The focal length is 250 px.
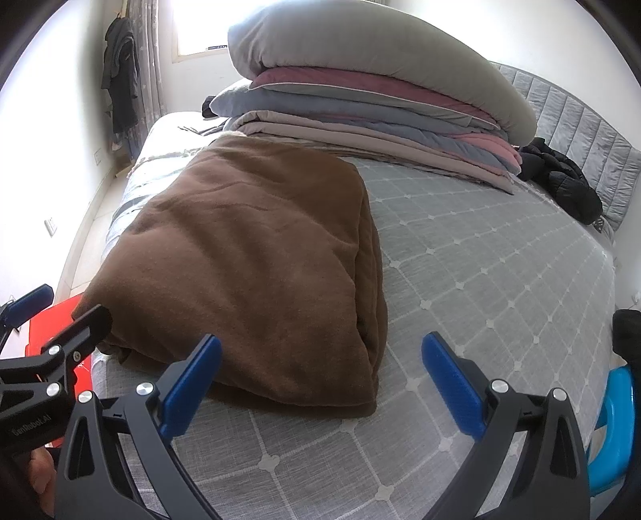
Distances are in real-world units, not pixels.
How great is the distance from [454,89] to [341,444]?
74.4 centimetres

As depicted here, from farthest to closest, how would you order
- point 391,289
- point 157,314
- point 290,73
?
point 290,73 → point 391,289 → point 157,314

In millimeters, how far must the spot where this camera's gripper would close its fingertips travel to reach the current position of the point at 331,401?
53

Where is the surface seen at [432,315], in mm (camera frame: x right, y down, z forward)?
(128, 56, 262)

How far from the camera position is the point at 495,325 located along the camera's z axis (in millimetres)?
256

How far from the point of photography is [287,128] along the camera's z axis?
543 millimetres

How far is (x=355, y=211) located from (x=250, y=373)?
0.615 feet

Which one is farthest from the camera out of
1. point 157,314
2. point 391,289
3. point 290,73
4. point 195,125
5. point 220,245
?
point 195,125

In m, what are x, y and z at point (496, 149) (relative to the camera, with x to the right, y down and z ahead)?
(0.515, -0.350, 0.527)

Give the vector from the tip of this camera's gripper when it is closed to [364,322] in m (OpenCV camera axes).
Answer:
(0.030, 0.005, 0.050)

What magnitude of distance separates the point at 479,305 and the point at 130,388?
16.22 inches

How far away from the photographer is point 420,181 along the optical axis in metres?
0.528

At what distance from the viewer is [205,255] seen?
0.184 meters

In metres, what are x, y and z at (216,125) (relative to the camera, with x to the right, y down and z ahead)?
(-0.386, -0.517, 0.727)

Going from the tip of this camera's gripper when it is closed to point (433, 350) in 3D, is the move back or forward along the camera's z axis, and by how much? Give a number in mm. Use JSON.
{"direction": "back", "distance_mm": 28}

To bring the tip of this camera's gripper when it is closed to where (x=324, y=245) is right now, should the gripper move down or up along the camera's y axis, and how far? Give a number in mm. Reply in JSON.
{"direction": "up", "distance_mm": 55}

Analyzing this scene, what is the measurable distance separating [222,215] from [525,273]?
48.6cm

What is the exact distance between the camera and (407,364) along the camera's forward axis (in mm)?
218

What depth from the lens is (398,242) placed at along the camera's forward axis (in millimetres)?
352

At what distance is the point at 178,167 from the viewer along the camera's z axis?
0.489 m

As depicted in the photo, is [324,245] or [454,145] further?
[454,145]

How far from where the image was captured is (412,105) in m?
0.496

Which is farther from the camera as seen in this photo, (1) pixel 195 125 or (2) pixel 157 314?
(1) pixel 195 125

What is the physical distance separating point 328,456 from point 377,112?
67.9cm

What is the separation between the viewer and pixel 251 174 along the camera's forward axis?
28.1 cm

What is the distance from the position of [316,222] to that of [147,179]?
470 millimetres

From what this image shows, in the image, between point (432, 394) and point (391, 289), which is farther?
point (391, 289)
